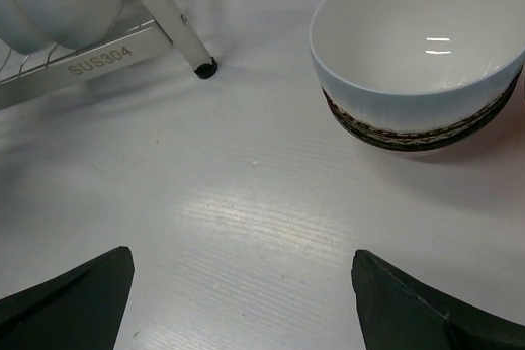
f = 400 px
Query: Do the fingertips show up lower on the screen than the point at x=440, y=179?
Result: Yes.
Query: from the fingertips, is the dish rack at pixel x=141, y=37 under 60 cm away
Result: Yes
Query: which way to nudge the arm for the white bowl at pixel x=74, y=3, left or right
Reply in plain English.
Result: For alignment with the white bowl at pixel x=74, y=3, the direction of travel is left.
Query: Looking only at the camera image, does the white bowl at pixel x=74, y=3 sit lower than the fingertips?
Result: No.
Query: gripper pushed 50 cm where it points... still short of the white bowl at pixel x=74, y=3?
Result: No
